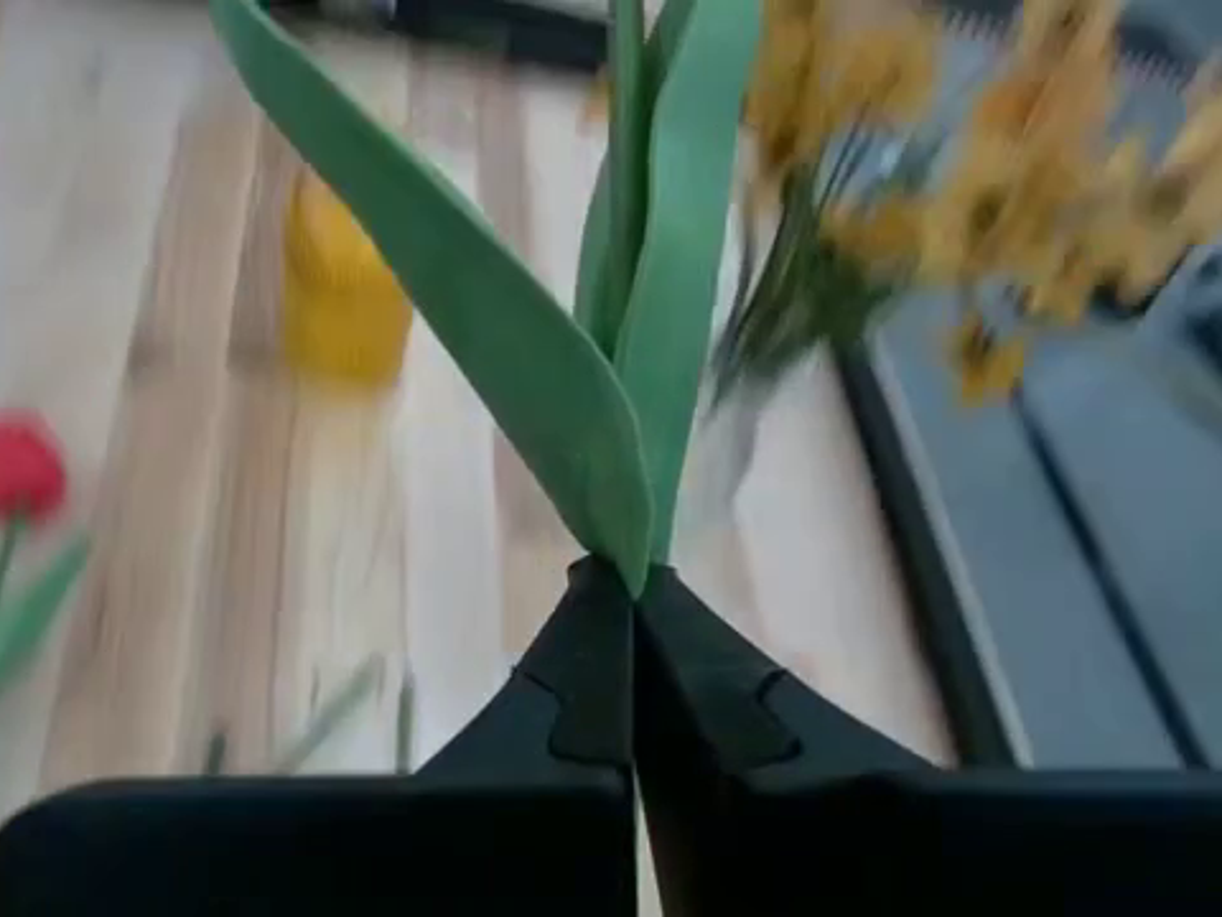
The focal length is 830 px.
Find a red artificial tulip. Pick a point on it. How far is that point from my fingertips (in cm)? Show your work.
Where the fingertips would meet: at (625, 603), depth ≈ 10.9 cm
Red artificial tulip: at (11, 469), depth ≈ 32.5 cm
Forward = object depth − fingertip depth = 32.5 − 10.9 = 21.6 cm
Right of the fingertips ≈ -22.4 cm
Down from the fingertips ≈ -1.6 cm
Total distance = √(forward² + right² + down²) = √(21.6² + (-22.4)² + (-1.6)²) = 31.2 cm
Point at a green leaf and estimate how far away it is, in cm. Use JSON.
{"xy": [530, 365], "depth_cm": 10.1}
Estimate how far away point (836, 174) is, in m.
0.222
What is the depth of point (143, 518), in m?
0.355
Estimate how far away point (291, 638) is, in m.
0.346
